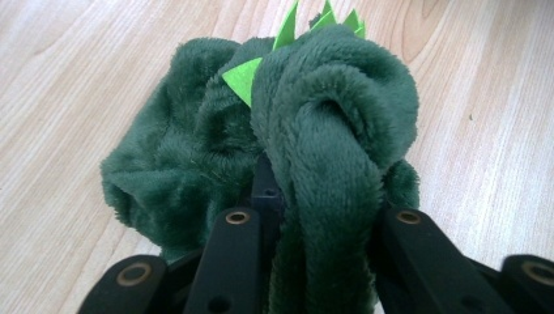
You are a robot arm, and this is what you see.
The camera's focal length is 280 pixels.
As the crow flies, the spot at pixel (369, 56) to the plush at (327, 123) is 2cm.
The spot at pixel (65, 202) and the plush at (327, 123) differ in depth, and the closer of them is the plush at (327, 123).
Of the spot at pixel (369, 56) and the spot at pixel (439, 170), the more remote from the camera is the spot at pixel (439, 170).
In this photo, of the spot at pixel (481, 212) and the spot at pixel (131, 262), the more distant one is the spot at pixel (481, 212).
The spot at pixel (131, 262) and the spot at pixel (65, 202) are 14cm apart.
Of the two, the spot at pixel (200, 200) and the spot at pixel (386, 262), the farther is the spot at pixel (200, 200).
